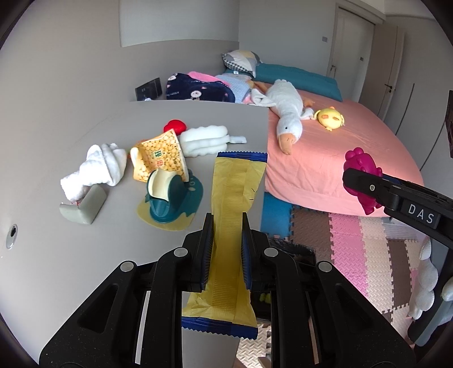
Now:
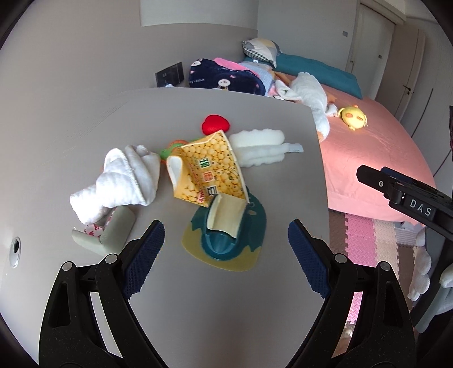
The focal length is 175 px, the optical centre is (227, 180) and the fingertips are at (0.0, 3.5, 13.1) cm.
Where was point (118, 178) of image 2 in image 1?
[94, 163]
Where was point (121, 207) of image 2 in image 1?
[95, 185]
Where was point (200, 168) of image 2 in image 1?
[154, 158]
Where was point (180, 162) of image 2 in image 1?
[136, 150]
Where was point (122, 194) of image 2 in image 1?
[96, 175]
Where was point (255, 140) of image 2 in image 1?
[200, 134]
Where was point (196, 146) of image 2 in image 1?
[152, 142]
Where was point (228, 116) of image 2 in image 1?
[186, 120]
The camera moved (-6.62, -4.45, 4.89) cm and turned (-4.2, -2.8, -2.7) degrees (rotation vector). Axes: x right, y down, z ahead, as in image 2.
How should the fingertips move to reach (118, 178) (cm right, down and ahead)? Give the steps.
In image 1: (94, 163)
Lens distortion: too large to triangulate
Depth ≈ 14.7 cm
Right of the camera ≈ -10.7 cm
Down from the camera ≈ -0.2 cm
From the fingertips = (right, down, depth) - fingertips = (-10.7, -0.2, 14.7) - (0.0, 3.5, 13.1) = (-10.7, -3.7, 1.6) cm
Would the fingertips close on that exact spot? no
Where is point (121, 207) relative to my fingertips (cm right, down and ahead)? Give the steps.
In image 1: (95, 185)
Lens distortion: too large to triangulate
Depth ≈ 15.6 cm
Right of the camera ≈ -11.0 cm
Down from the camera ≈ 2.9 cm
From the fingertips = (right, down, depth) - fingertips = (-11.0, 2.9, 15.6) - (0.0, 3.5, 13.1) = (-11.0, -0.6, 2.5) cm
Would the fingertips close on that exact spot? no
